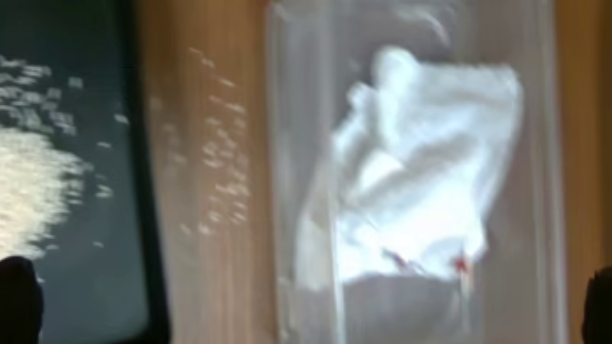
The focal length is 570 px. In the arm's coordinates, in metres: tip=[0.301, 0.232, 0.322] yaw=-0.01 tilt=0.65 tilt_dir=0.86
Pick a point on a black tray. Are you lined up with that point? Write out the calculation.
Black tray: pixel (39, 9)
Spot straight below the gripper: (103, 150)
Gap right in the image ≈ -0.041 m
Gap up in the image ≈ 0.095 m
Image right, in the arm's axes = (cos(yaw), sin(yaw)) = (cos(-0.01), sin(-0.01)) = (1.000, -0.010)
Image up, in the arm's axes = (-sin(yaw), cos(yaw)) = (0.010, 1.000)
Move = gap right × image right + gap up × image up = -0.041 × (1.000, -0.010) + 0.095 × (0.010, 1.000) = (-0.040, 0.095) m
New position = tip + move = (0.301, 0.232) + (-0.040, 0.095) = (0.261, 0.327) m
Length of the move = √((-0.040)² + 0.095²) = 0.103 m
Lined up (within 0.02 m)? 0.103 ≥ 0.02, so no
